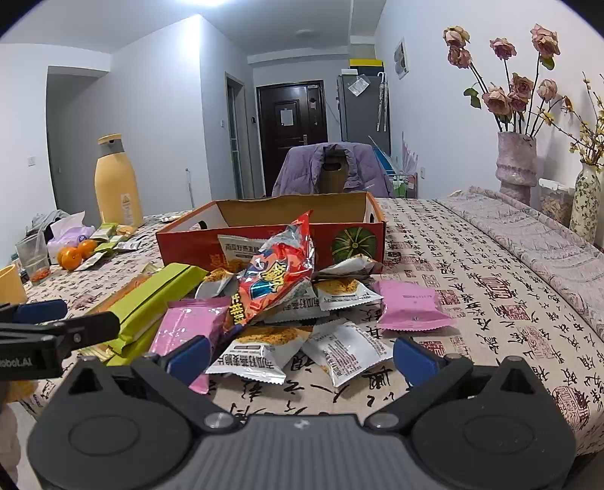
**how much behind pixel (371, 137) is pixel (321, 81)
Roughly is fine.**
The depth gap between pixel (371, 137) and the farther pixel (321, 81) is 112 centimeters.

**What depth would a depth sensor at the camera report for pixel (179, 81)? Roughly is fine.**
The camera sees pixel (179, 81) at a depth of 228 centimeters.

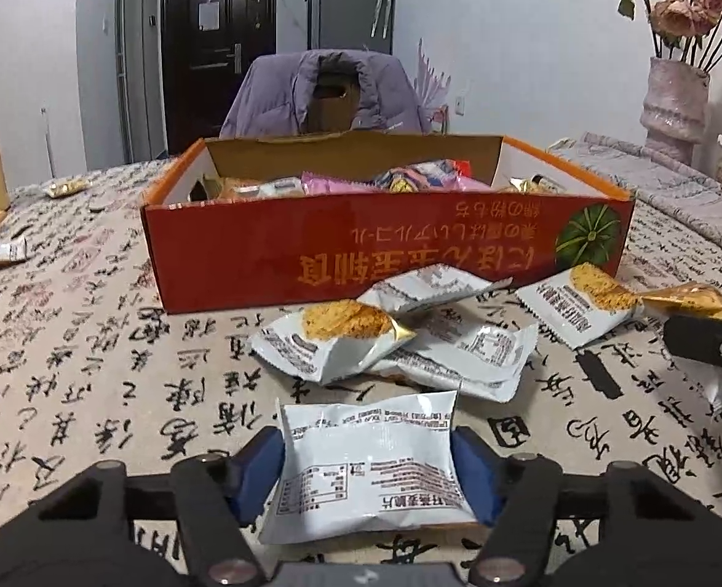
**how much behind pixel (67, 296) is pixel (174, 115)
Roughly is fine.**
The depth gap between pixel (67, 296) and the farther pixel (174, 115) is 390 centimeters.

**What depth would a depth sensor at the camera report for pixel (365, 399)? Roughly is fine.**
The camera sees pixel (365, 399) at a depth of 21 centimeters.

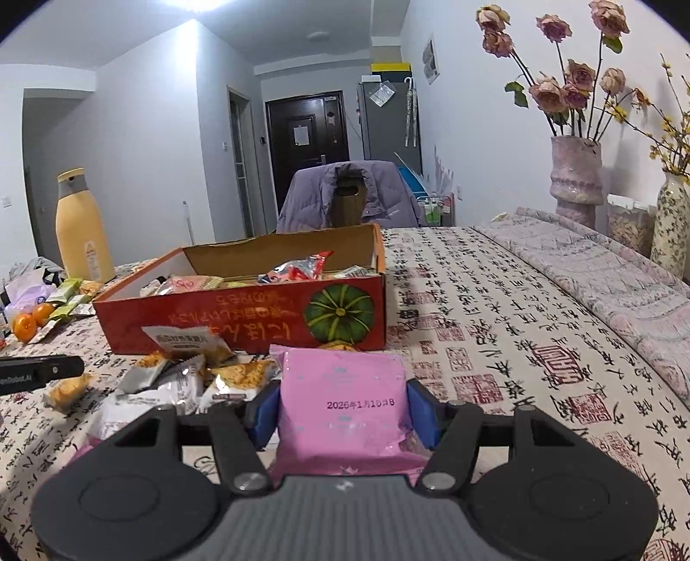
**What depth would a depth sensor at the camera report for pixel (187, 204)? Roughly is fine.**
The camera sees pixel (187, 204) at a depth of 258 centimeters.

